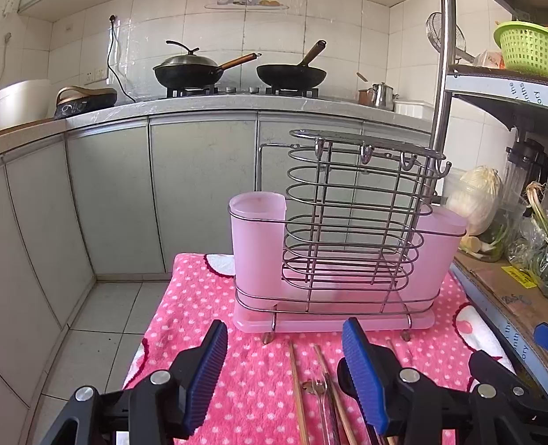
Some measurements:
what depth is the spot at pixel <463, 233> at
Give it in millimetres. A rough figure will do.
260
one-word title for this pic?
Kitchen
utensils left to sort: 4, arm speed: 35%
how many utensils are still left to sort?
There are 4 utensils left to sort.
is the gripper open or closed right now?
The gripper is open.
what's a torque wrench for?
It tightens a bolt or nut to a set torque.
Tell me if the spot at pixel <202, 261> is beyond 920 mm from the camera. Answer yes or no.
no
What's the depth to the point near <320, 391>? Give it in millimetres. A rough figure will do.
244
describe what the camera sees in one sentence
A kitchen with a metal wire dish rack and pink plastic holders on a pink dotted cloth, some utensils in front, two pans on a stove behind, and dark gripper fingers at the bottom edge.
